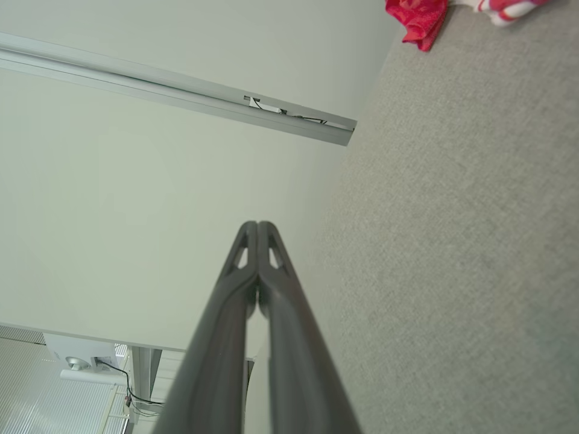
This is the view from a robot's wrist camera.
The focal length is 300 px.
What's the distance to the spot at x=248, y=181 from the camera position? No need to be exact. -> It's 0.75 meters away.
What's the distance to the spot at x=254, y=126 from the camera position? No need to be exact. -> It's 0.67 meters away.
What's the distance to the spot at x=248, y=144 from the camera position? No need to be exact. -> It's 0.69 meters away.
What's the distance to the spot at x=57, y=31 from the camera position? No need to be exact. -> It's 0.52 meters away.
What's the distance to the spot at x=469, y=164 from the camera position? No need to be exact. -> It's 0.19 meters away.
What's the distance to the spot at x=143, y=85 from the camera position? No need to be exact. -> It's 0.60 meters away.
